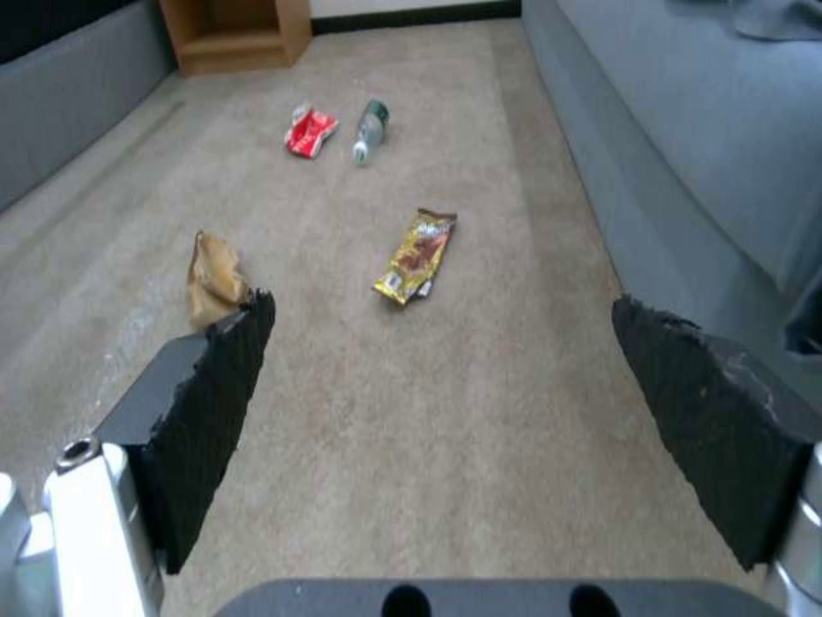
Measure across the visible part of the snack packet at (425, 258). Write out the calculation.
Physical size ~ 7.2 cm
Edge pixels: (402, 244), (438, 266)
Size in the image = sqrt((438 - 402)**2 + (266 - 244)**2) = 42 px
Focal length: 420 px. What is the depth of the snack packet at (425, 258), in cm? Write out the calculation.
Distance = focal length * physical size / size in the image = 420 * 7.2 / 42 = 72.0 cm
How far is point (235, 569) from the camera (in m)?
0.407
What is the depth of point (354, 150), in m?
0.899
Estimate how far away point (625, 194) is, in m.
0.581
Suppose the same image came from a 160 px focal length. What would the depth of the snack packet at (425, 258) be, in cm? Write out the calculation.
Distance = focal length * physical size / size in the image = 160 * 7.2 / 42 = 27.4 cm
